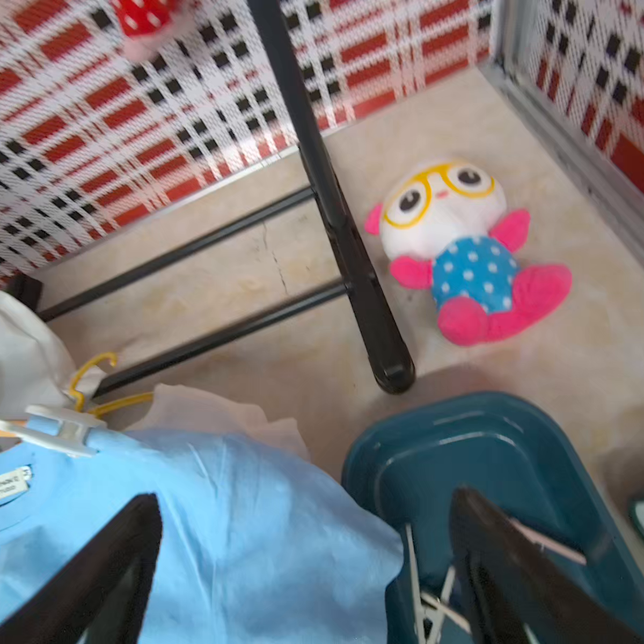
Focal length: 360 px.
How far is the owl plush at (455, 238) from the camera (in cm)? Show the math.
Actual size ≈ 17.7 cm
Opposite edges: (404, 179), (529, 325)
Apparent size = √((529 - 404)² + (325 - 179)²) = 192 px
Depth = focal length · actual size / apparent size = 360 · 17.7 / 192 = 33.2 cm
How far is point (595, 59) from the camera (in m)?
0.416
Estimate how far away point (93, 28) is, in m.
0.454
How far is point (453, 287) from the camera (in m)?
0.327
